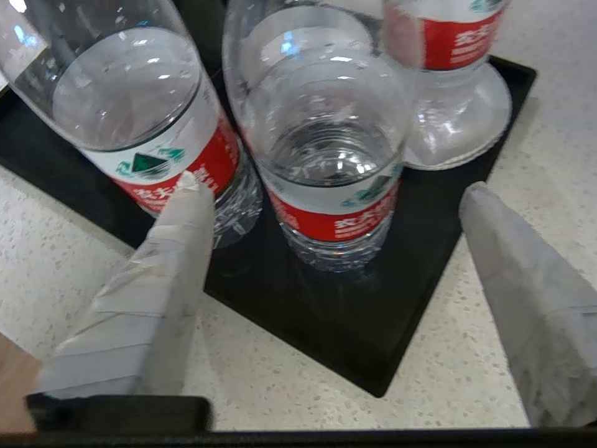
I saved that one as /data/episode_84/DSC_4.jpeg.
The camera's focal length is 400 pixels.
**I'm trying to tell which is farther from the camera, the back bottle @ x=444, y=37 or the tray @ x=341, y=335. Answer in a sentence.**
When the back bottle @ x=444, y=37 and the tray @ x=341, y=335 are compared by camera distance, the farther is the tray.

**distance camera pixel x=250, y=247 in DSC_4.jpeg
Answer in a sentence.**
Pixel x=250, y=247 in DSC_4.jpeg is at a depth of 0.261 m.

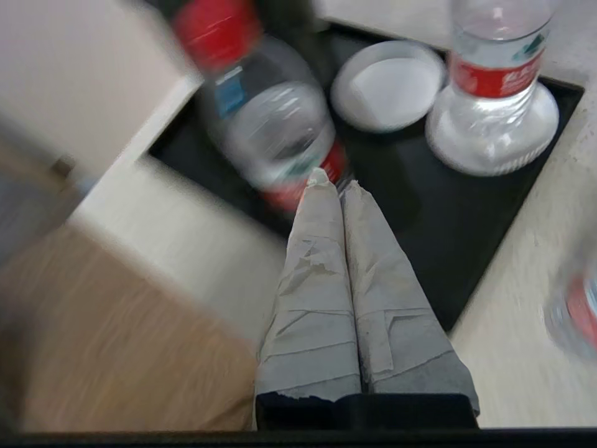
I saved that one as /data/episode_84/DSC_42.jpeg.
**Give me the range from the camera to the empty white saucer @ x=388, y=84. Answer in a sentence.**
The empty white saucer @ x=388, y=84 has a depth from the camera of 0.395 m.

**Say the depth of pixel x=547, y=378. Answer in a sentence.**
Relative to the camera, pixel x=547, y=378 sits at a depth of 0.267 m.

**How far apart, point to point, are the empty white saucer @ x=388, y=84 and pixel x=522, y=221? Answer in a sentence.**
The empty white saucer @ x=388, y=84 and pixel x=522, y=221 sit about 0.183 m from each other.

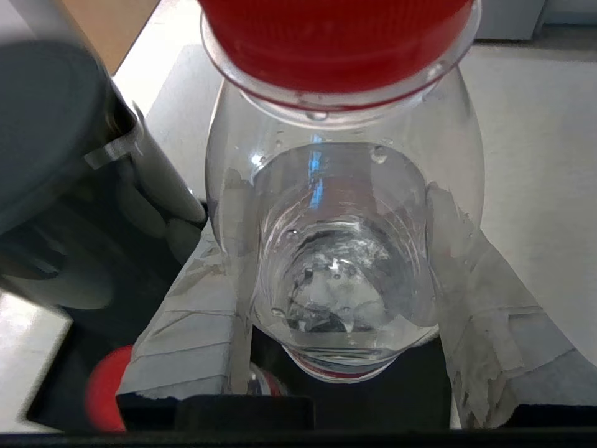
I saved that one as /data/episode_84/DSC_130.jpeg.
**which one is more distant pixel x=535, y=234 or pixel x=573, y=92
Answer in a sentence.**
Of pixel x=535, y=234 and pixel x=573, y=92, the one sitting further away is pixel x=573, y=92.

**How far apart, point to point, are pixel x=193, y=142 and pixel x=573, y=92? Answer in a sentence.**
The direct distance between pixel x=193, y=142 and pixel x=573, y=92 works out to 0.443 m.

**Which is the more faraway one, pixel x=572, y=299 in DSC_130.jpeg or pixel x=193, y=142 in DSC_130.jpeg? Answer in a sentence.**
Between pixel x=572, y=299 in DSC_130.jpeg and pixel x=193, y=142 in DSC_130.jpeg, the one lying at greater depth is pixel x=193, y=142 in DSC_130.jpeg.

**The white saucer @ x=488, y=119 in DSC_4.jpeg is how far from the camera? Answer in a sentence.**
From where the picture was taken, the white saucer @ x=488, y=119 in DSC_4.jpeg is about 0.261 m away.

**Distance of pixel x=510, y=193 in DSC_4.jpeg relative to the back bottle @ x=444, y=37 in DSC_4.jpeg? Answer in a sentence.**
Pixel x=510, y=193 in DSC_4.jpeg lies at a distance from the back bottle @ x=444, y=37 in DSC_4.jpeg of about 0.110 m.

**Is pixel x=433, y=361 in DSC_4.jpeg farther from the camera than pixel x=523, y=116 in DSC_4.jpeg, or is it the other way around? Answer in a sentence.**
As for pixel x=433, y=361 in DSC_4.jpeg and pixel x=523, y=116 in DSC_4.jpeg, the farther away is pixel x=523, y=116 in DSC_4.jpeg.

